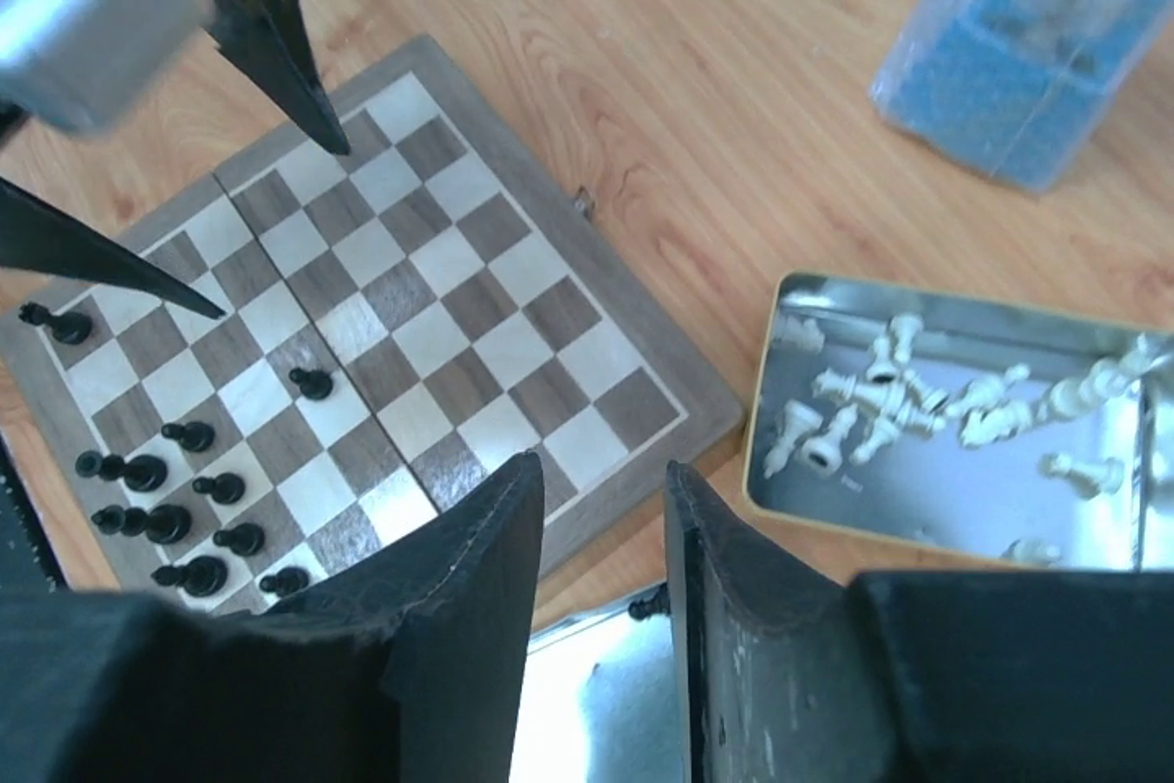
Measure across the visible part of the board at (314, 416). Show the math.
True size ≈ 28.6 cm
Edge pixels: (109, 561), (589, 225)
Apparent size = √((589 - 109)² + (561 - 225)²) = 586 px
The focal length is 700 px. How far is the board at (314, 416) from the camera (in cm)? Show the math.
Distance = focal length · true size / apparent size = 700 · 28.6 / 586 = 34.2 cm
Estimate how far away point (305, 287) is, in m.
0.362
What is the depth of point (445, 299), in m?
0.356
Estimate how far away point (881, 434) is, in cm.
33.6
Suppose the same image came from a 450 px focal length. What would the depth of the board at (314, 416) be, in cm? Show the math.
Distance = focal length · true size / apparent size = 450 · 28.6 / 586 = 22.0 cm
